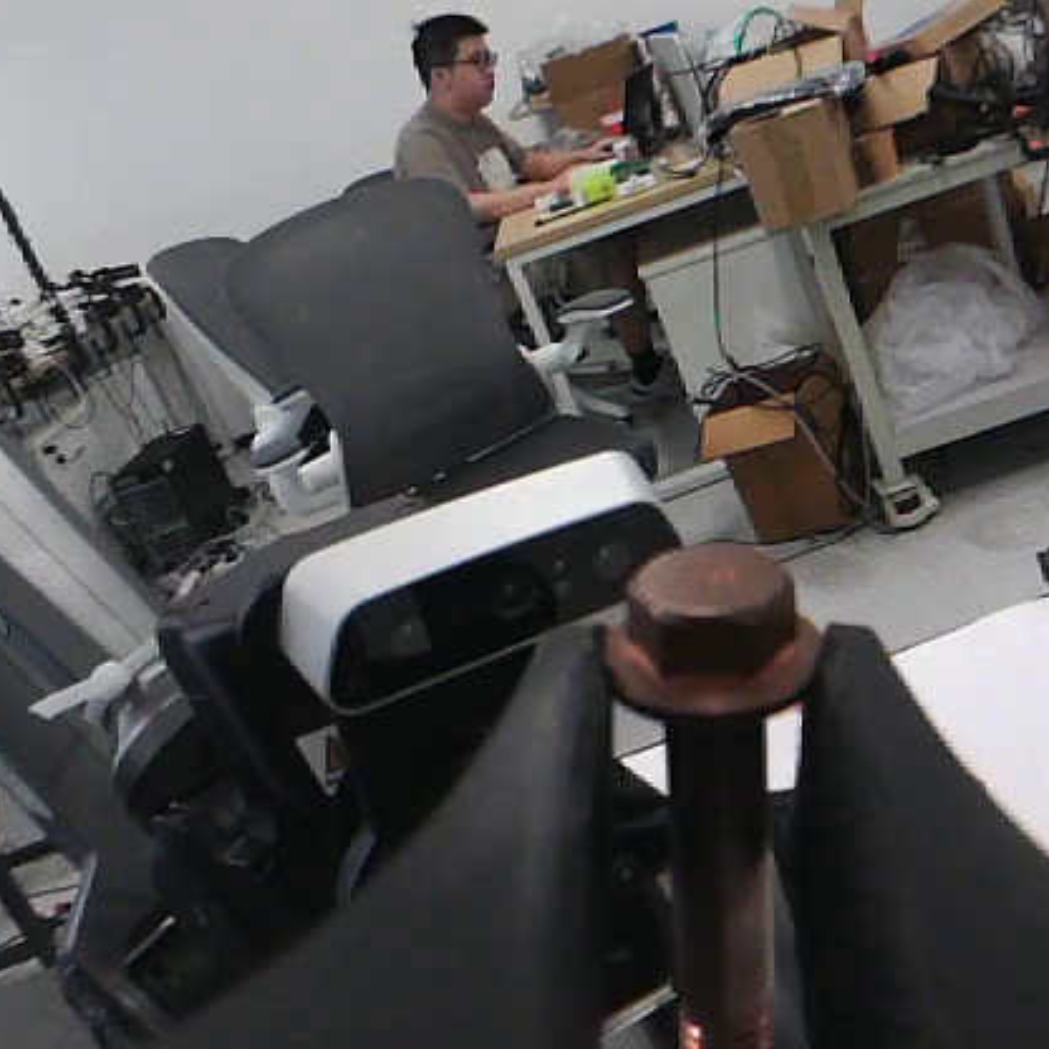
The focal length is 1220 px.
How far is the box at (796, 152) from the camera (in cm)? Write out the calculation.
Real span ≈ 23.0 cm
Endpoints: (782, 111), (819, 221)
Span in the image = √((819 - 782)² + (221 - 111)²) = 116 px
Depth = focal length · real span / span in the image = 1220 · 23.0 / 116 = 241.9 cm
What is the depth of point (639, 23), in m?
4.652
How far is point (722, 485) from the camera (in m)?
3.294
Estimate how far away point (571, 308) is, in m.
3.345
